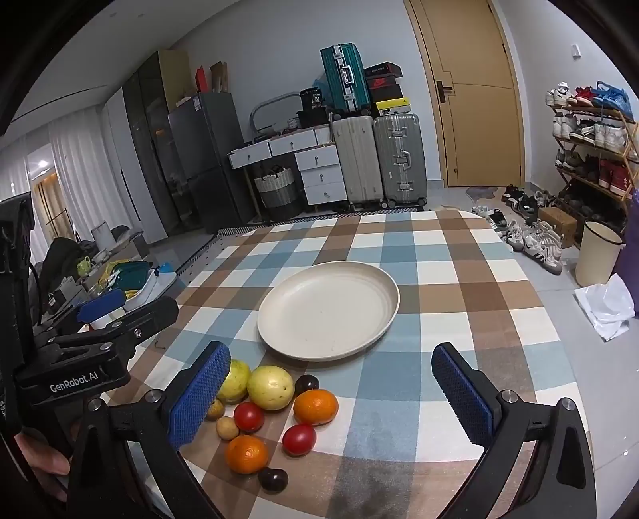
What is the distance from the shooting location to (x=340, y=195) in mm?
2292

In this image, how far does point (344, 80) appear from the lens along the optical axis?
1608 mm

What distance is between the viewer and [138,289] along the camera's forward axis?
0.716 m

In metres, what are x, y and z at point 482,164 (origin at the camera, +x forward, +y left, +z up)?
(2.213, -1.747, 1.285)

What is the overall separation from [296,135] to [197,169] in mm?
1159

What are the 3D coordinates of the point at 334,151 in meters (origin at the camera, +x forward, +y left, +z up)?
(2.026, -0.037, 1.133)

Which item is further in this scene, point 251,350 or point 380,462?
point 251,350

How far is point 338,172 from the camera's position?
2.150 meters

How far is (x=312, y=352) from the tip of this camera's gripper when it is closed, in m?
0.176

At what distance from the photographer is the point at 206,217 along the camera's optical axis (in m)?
2.595

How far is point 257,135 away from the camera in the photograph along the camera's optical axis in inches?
91.77

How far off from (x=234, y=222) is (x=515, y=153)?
340.3cm

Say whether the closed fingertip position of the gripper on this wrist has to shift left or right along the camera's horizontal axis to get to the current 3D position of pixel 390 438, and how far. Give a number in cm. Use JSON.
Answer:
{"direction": "right", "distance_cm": 5.4}

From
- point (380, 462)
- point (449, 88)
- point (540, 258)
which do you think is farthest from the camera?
point (449, 88)

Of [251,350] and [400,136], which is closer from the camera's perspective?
[251,350]

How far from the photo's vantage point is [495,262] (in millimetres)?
366

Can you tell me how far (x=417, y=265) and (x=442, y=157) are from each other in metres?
2.561

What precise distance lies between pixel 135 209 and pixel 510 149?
5036 mm

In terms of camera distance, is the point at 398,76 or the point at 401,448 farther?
the point at 398,76

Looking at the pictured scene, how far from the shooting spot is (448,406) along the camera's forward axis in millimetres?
197

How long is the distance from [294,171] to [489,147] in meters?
2.241

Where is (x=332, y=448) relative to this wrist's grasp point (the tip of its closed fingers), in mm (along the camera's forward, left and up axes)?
(60, 0, -125)

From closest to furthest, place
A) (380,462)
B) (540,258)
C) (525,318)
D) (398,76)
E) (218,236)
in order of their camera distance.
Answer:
1. (380,462)
2. (525,318)
3. (540,258)
4. (398,76)
5. (218,236)

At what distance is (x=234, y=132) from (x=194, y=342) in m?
2.653

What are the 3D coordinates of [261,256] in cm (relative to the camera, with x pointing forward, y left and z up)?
(57.3, 16.6, 4.7)

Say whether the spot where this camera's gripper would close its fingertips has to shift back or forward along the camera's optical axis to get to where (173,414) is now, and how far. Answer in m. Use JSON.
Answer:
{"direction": "back", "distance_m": 0.073}

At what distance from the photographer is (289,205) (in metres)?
2.457
